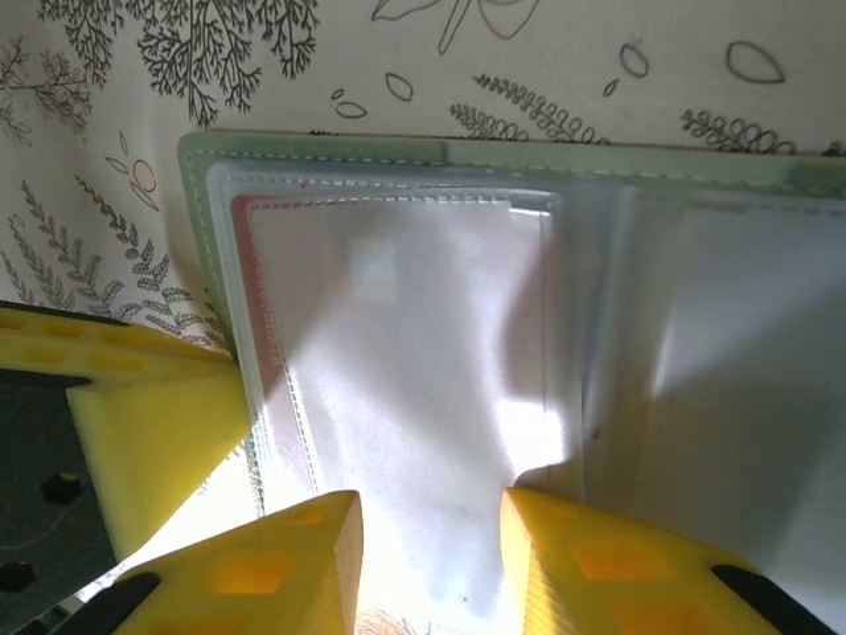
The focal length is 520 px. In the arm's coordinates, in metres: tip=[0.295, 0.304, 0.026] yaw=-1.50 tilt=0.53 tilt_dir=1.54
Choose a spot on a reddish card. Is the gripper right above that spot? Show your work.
Reddish card: at (251, 299)
Where the gripper would land: (453, 487)
Offset right in the picture ≈ -0.044 m
Offset up in the picture ≈ 0.032 m
Picture right, in the arm's axes = (cos(yaw), sin(yaw)) = (cos(-1.50), sin(-1.50)) = (0.071, -0.997)
Picture up, in the arm's axes = (-sin(yaw), cos(yaw)) = (0.997, 0.071)
Move = offset right · picture right + offset up · picture up = -0.044 · (0.071, -0.997) + 0.032 · (0.997, 0.071) = (0.029, 0.046) m
Target = tip + move = (0.295, 0.304) + (0.029, 0.046) = (0.324, 0.350) m
Length of the move = √(0.029² + 0.046²) = 0.054 m
Lined up (within 0.02 m)? 0.054 ≥ 0.02, so no
